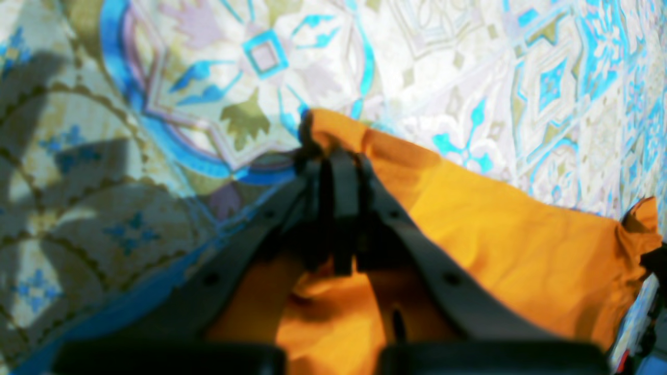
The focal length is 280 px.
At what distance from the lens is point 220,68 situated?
88 millimetres

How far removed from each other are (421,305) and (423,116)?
0.098 metres

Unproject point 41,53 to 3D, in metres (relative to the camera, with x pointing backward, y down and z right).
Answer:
(-0.069, -0.034, -0.074)

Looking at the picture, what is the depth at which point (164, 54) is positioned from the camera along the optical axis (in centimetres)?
8.1

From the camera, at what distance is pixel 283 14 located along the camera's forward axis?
9.4cm

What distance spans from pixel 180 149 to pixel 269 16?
0.052m

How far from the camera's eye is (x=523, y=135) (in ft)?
0.612

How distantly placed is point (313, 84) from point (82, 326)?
0.359 feet

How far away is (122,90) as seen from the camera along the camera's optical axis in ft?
0.257

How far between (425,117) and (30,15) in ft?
0.451

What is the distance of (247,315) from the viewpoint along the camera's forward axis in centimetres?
6.9

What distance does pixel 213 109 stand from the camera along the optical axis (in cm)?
9.0

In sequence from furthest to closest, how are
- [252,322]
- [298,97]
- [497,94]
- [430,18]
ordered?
[497,94] → [430,18] → [298,97] → [252,322]

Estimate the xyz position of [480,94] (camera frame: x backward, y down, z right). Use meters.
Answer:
(-0.155, -0.053, 0.078)

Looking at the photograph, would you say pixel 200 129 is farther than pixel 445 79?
No

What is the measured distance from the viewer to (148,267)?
0.302 ft

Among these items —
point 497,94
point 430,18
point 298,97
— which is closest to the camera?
point 298,97

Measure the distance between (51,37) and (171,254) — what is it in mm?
67

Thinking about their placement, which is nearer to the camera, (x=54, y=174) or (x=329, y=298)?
(x=54, y=174)

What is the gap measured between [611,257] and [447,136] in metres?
0.310

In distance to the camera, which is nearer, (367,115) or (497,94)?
(367,115)

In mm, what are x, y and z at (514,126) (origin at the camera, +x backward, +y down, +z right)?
(-178, -41, 111)

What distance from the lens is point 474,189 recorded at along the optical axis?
16.2cm
